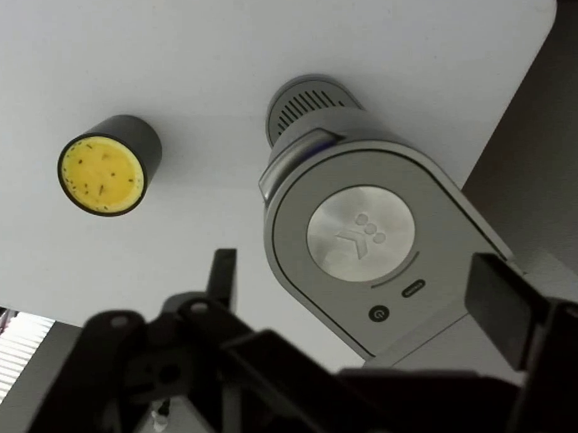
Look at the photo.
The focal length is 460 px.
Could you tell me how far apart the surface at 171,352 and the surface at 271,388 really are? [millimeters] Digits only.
38

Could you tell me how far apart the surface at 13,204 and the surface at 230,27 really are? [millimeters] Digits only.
356

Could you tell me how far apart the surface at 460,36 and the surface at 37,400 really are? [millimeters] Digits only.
1089

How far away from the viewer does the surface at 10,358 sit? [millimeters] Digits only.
1085

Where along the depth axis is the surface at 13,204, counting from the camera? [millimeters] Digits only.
578

